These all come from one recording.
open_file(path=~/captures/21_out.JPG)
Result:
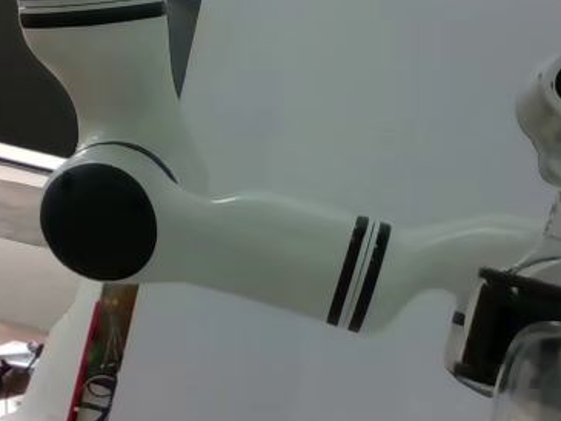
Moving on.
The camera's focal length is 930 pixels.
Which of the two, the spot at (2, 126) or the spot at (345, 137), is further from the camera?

The spot at (2, 126)

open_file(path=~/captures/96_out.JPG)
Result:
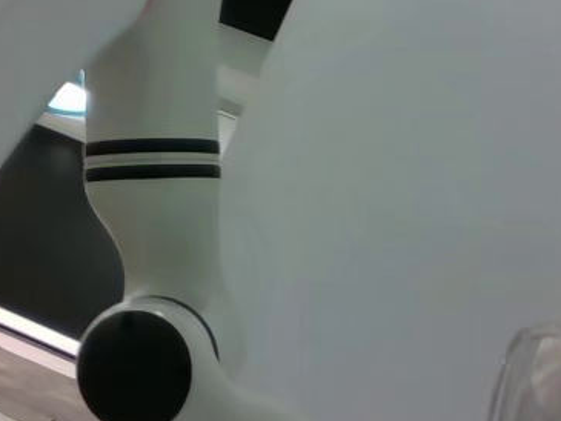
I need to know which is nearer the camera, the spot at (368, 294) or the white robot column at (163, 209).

The white robot column at (163, 209)

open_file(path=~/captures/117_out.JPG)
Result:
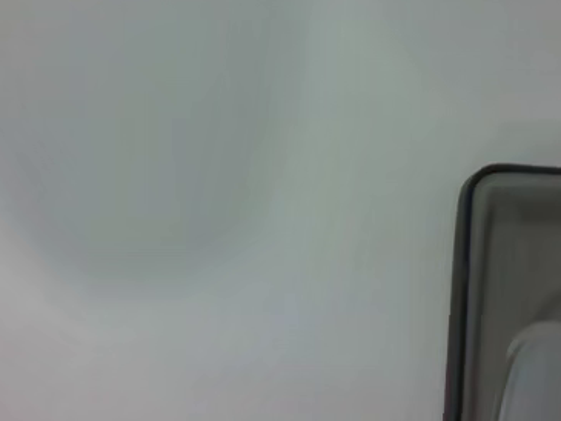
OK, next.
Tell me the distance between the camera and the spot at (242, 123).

0.224 metres

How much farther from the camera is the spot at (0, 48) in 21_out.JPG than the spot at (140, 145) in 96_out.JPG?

3.371 metres

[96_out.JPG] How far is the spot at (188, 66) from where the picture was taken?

0.453 metres

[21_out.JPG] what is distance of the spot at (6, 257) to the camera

3.287 metres

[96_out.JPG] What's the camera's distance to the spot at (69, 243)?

3.799 metres

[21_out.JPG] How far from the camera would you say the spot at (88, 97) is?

0.463 metres

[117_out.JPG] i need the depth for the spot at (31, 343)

0.222 metres

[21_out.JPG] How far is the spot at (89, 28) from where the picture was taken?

0.441 metres

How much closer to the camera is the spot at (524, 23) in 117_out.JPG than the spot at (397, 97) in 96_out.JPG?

0.520 metres

